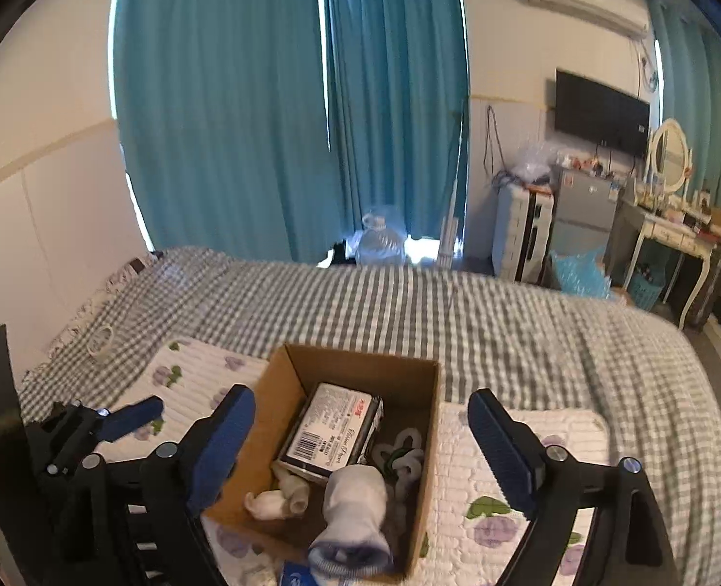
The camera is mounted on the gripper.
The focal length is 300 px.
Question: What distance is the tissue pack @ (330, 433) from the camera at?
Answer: About 11.5 in.

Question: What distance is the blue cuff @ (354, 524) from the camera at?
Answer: About 6.6 in.

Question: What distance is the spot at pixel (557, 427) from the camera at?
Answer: About 11.7 in.

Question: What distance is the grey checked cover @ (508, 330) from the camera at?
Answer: About 17.1 in.

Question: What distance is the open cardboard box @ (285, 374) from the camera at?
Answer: About 13.6 in.

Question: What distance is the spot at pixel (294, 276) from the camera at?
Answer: About 24.6 in.

